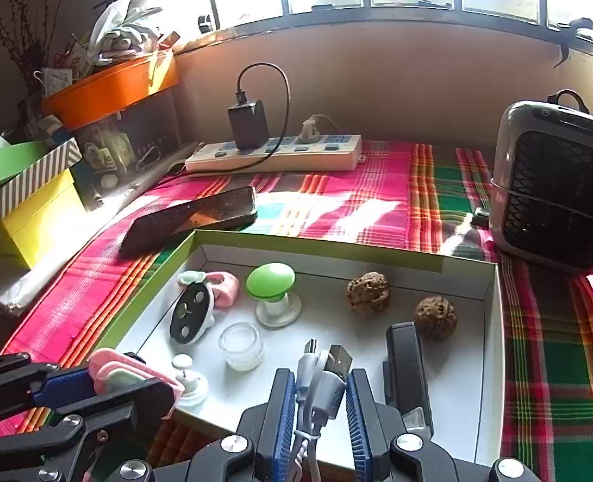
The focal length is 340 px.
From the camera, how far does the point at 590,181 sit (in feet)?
0.55

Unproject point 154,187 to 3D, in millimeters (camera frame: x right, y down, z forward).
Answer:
(-229, -92, 504)

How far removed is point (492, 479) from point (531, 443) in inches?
4.76

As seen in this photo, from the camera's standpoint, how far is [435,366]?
0.18 metres

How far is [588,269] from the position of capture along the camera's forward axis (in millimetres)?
194

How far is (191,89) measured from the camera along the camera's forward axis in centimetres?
61.5

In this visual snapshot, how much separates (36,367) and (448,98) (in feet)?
1.86

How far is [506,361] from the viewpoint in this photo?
171mm

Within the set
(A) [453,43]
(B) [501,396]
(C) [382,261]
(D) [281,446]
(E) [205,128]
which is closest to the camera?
(D) [281,446]

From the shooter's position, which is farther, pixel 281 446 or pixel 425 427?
pixel 425 427

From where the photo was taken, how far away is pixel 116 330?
20.3cm

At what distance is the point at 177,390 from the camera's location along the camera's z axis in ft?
0.44

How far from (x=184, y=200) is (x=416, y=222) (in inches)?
11.57

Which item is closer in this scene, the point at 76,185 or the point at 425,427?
the point at 425,427

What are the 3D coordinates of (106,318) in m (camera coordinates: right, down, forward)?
(-0.176, 0.064, 0.266)

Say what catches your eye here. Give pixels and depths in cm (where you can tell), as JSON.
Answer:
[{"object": "grey heater", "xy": [561, 192], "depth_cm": 18.7}, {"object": "black block", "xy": [405, 365], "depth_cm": 15.6}, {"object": "shallow green-edged box", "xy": [493, 365], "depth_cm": 14.8}, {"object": "coiled white USB cable", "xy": [319, 393]}]

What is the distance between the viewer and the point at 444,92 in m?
0.45

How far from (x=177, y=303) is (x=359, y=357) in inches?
5.41
